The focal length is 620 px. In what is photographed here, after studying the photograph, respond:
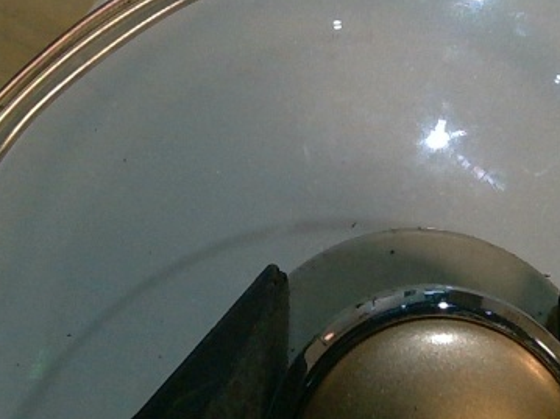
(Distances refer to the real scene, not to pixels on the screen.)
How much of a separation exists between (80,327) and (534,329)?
0.158 m

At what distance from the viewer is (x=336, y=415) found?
8.0 cm

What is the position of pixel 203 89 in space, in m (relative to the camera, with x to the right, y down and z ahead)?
(-0.023, -0.037, 0.191)

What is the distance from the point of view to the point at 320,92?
0.197 metres

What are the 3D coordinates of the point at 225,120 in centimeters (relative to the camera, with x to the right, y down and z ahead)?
(-1.7, -2.8, 19.9)

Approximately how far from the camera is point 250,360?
0.078 metres

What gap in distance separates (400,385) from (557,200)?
0.139 m

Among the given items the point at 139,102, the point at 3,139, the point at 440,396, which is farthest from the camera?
the point at 139,102

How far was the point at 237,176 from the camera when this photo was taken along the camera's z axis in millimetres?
206

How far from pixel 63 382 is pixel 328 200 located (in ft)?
0.322

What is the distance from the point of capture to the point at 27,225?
18.5 cm

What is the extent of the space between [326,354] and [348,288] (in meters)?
0.017

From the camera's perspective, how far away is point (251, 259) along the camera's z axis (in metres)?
0.211

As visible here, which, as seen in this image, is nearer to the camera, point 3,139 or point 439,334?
point 439,334

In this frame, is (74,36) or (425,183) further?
(425,183)

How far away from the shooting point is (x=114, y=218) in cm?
20.1

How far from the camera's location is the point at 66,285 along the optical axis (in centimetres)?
20.1
